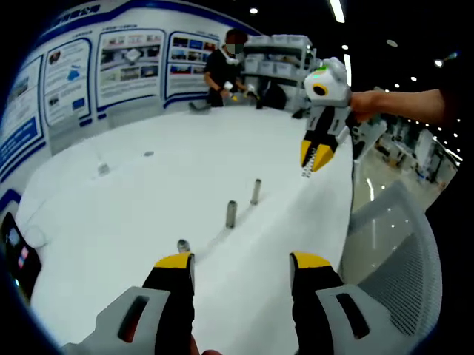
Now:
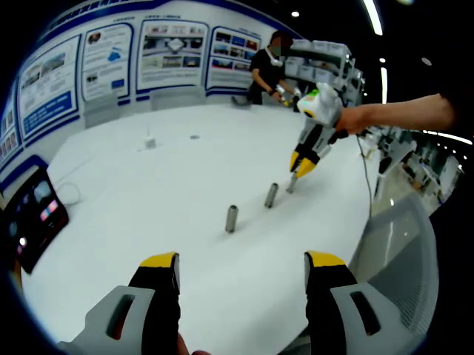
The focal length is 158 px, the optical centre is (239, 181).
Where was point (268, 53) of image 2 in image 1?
[223, 53]
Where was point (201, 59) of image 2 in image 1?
[158, 67]
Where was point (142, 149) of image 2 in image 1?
[96, 177]
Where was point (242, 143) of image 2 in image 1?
[200, 152]
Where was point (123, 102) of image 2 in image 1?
[85, 122]
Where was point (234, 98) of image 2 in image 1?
[192, 104]
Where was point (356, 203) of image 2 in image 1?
[334, 200]
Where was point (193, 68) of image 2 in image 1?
[152, 77]
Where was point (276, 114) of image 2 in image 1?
[238, 113]
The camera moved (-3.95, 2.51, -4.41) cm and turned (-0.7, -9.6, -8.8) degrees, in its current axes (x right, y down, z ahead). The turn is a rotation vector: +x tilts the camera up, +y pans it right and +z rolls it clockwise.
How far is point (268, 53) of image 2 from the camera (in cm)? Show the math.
Same point in image 1: (223, 53)
Lens distortion: too large to triangulate
Depth: about 109.3 cm
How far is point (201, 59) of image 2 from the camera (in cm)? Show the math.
Same point in image 1: (158, 67)
Lens distortion: too large to triangulate
Depth: about 167.5 cm
